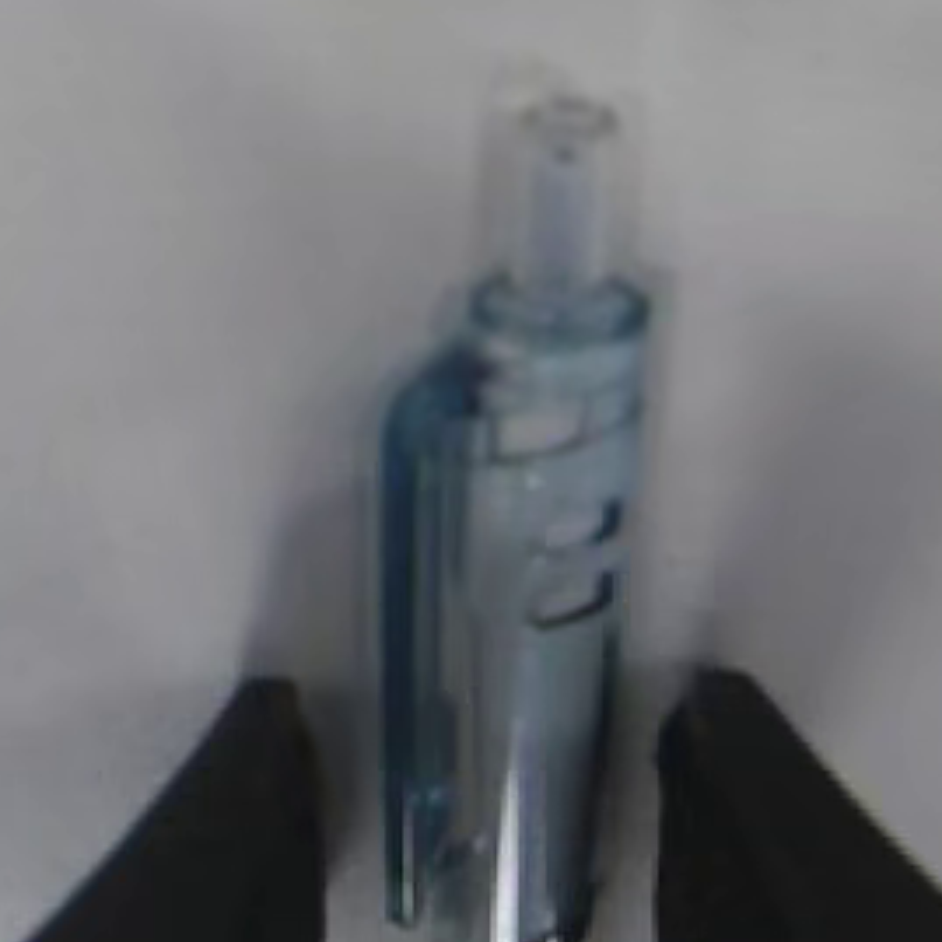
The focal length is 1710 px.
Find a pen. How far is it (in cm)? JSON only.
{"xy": [509, 435], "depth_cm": 10.1}
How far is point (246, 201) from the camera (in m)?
0.103
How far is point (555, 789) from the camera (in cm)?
11.1
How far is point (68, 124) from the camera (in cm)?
10.0
